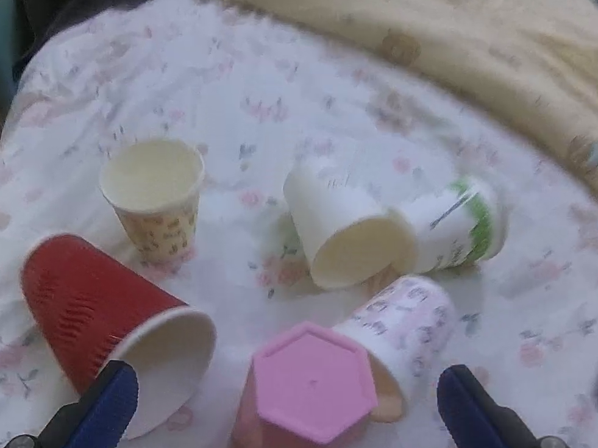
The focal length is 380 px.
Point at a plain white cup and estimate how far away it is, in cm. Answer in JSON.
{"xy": [350, 240], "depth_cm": 23.5}
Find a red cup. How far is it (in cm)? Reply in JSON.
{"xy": [96, 311], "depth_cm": 16.3}
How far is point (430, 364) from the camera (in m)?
0.198
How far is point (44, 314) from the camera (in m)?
0.179
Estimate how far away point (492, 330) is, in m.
0.259
